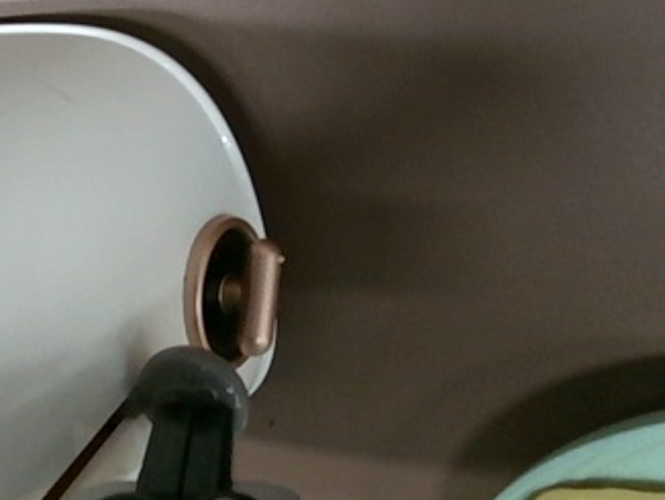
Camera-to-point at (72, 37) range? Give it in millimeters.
202
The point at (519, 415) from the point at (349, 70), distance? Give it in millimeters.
116
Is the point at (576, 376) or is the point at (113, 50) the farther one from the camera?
point at (576, 376)
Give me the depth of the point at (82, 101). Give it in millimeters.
178
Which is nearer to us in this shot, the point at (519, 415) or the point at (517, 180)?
point at (517, 180)
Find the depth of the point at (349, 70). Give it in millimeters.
207
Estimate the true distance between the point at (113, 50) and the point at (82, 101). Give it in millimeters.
28
